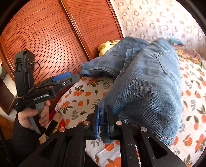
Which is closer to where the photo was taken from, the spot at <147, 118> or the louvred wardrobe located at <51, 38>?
spot at <147, 118>
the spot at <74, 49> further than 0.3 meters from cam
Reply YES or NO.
YES
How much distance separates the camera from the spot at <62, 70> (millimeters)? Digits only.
632
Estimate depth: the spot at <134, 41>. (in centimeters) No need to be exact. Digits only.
30
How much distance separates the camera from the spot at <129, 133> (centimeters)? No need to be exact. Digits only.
6
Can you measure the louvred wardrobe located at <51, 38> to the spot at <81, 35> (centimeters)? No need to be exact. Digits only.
28
